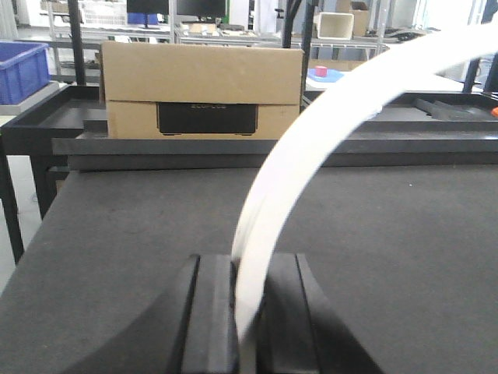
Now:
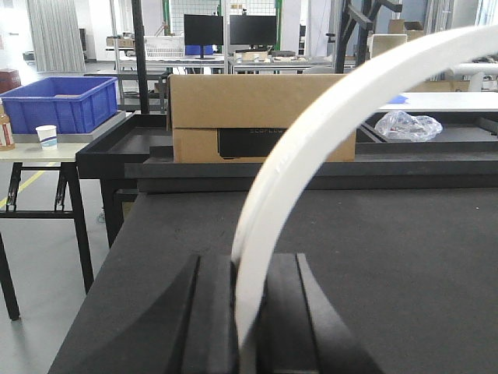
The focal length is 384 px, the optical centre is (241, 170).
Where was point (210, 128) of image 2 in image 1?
[148, 102]
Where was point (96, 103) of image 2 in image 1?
[24, 71]
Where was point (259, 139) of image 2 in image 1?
[201, 115]
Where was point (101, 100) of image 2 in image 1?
[30, 69]
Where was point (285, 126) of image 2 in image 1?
[230, 102]
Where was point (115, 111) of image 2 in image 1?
[47, 81]
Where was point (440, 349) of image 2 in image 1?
[372, 323]
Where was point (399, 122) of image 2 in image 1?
hidden
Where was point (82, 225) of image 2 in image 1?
[10, 206]
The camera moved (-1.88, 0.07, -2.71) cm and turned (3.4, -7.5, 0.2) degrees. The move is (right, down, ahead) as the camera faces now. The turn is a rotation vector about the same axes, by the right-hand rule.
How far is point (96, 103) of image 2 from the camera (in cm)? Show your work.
In image 1: (24, 71)
Lens distortion: small
Without the rotation = (24, 71) rotated by (-3.4, 7.5, -0.2) degrees = (88, 101)
Disparity in x = 88 − 96 = -8 px, too small to triangulate
Depth by eye ≈ 156.6 cm
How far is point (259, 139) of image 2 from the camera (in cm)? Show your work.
In image 1: (201, 115)
Lens distortion: small
Without the rotation = (201, 115) rotated by (-3.4, 7.5, -0.2) degrees = (251, 138)
Disparity in x = 251 − 259 = -8 px, too small to triangulate
Depth by eye ≈ 94.1 cm
